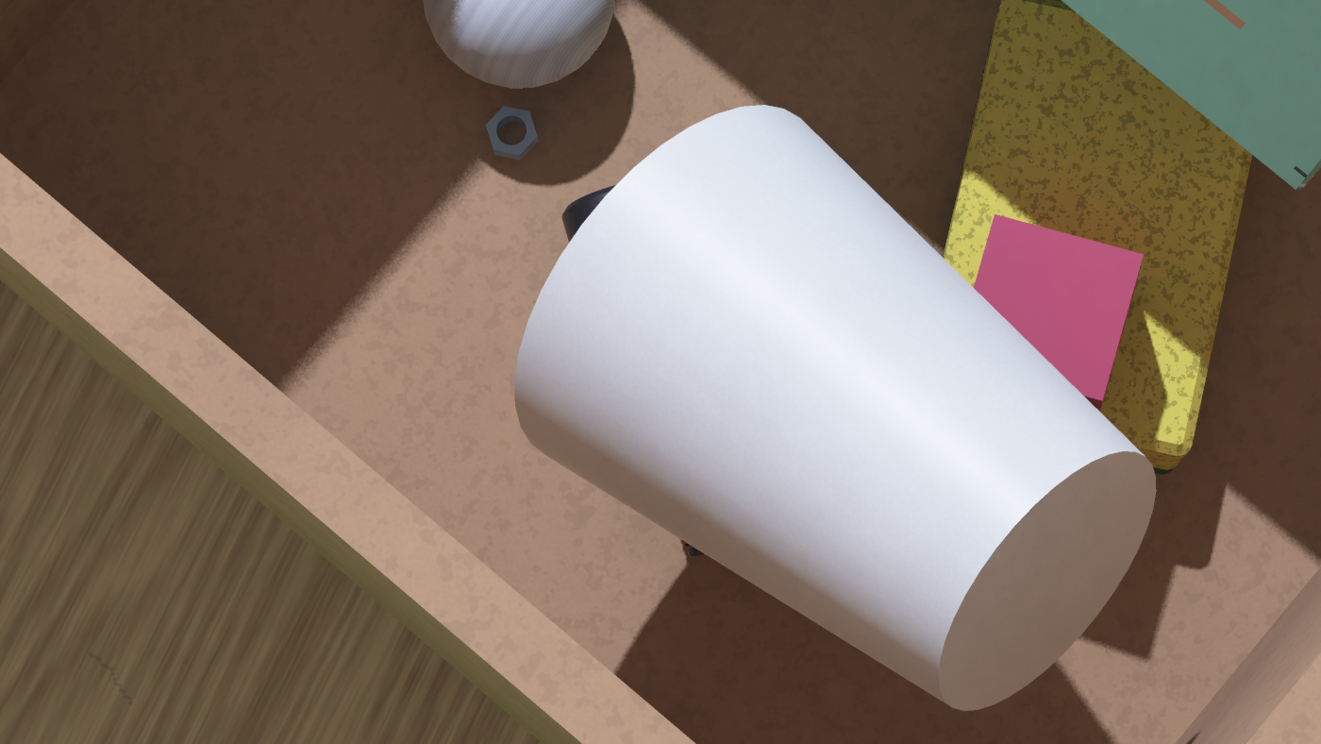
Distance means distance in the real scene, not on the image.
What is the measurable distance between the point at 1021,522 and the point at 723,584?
0.136m

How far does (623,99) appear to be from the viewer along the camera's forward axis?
79.1cm

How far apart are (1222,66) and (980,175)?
8.2 centimetres

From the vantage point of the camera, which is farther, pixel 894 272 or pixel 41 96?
pixel 41 96

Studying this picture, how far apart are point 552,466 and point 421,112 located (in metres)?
0.080

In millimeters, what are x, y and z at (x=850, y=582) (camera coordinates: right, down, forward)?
(34, 37, 662)

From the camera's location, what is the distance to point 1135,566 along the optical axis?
2.537 ft

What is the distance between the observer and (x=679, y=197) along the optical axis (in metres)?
0.681

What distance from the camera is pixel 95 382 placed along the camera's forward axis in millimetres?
785

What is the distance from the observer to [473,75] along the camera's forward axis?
77.3 cm

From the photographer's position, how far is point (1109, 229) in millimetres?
755

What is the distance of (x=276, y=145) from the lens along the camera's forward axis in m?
0.790

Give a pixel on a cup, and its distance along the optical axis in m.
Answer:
(830, 411), 0.661 m

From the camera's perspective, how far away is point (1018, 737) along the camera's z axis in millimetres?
768

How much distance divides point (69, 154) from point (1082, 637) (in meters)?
0.234

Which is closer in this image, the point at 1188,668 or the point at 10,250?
the point at 10,250

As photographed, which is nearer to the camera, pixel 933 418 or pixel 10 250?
pixel 10 250

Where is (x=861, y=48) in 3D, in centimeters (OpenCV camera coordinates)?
(4.2, -6.8, 79.2)
